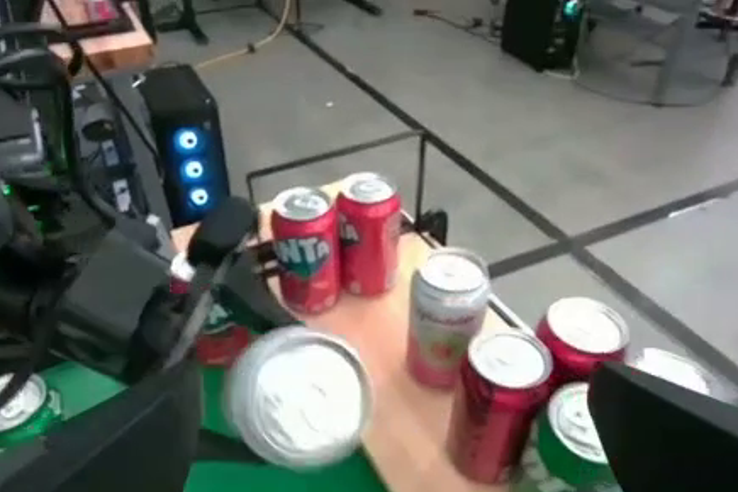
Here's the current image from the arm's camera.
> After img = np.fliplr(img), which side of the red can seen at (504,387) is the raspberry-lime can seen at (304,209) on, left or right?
right
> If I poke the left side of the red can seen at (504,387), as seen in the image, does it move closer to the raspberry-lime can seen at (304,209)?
no
